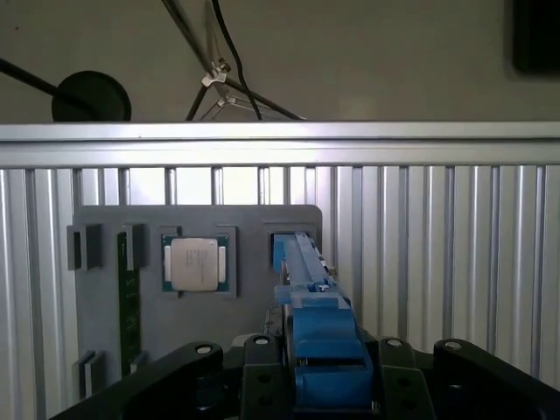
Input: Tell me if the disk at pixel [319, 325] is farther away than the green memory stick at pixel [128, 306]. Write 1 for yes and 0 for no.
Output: 0
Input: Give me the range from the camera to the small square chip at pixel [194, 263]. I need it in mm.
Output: 279 mm
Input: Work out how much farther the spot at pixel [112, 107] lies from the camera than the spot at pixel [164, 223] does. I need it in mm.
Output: 820 mm
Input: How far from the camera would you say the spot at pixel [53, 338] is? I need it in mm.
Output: 293 mm
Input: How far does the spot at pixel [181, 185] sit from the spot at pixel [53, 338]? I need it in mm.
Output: 171 mm
